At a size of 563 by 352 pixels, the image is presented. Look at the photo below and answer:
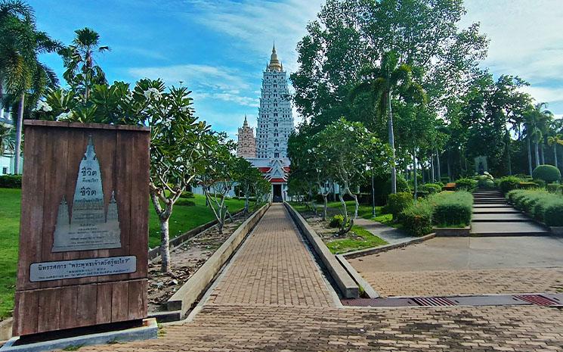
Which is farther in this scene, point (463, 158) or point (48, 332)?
point (463, 158)

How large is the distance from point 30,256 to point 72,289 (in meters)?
0.59

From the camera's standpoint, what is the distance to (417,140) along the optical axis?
977 inches

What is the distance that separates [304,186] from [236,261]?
2172 cm

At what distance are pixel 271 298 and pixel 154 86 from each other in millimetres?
4327

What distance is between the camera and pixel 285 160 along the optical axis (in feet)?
262

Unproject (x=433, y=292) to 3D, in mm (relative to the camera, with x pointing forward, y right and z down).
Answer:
(6473, 2787, 2136)

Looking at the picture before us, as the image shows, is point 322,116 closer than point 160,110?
No

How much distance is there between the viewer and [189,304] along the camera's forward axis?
566 centimetres

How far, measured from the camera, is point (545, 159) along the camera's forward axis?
63.6 m

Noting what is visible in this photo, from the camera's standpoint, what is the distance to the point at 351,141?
13.9 m

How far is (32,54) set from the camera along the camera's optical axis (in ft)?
76.9

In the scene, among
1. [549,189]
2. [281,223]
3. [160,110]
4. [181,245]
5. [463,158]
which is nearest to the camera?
[160,110]

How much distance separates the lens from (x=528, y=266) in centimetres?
873

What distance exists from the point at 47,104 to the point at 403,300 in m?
6.53

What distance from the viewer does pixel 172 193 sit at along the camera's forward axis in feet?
27.7

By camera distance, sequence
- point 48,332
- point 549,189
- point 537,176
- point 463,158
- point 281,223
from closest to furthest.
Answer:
point 48,332
point 281,223
point 549,189
point 537,176
point 463,158

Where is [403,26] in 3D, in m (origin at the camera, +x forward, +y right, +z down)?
(25.47, 8.79, -10.80)

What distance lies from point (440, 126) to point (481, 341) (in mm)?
28105

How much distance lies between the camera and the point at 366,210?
27219mm

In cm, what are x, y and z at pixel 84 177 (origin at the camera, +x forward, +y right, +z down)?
(429, -240, 2)

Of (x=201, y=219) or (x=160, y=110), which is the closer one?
(x=160, y=110)

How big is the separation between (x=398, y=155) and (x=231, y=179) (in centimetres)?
1224
